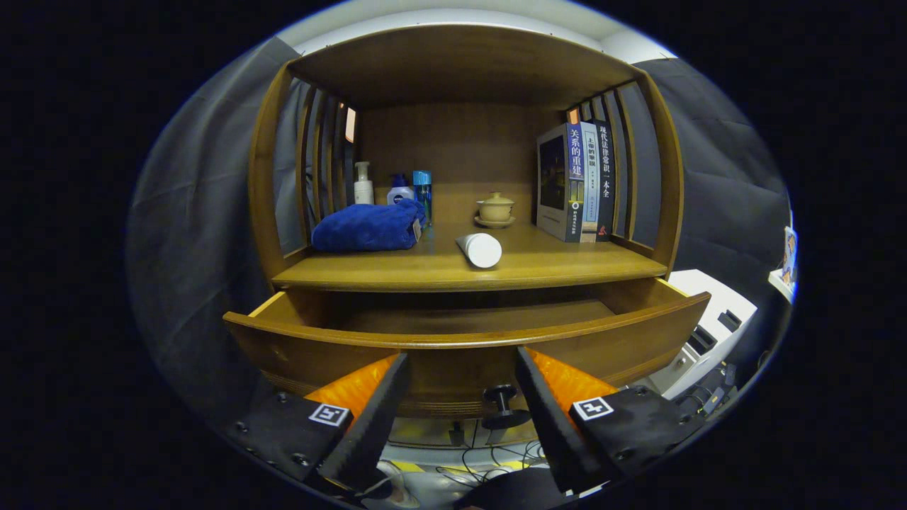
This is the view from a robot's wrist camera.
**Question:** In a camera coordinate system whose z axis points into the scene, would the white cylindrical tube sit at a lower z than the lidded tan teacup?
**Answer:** yes

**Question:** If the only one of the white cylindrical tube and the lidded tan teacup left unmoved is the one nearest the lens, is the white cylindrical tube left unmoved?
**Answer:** yes

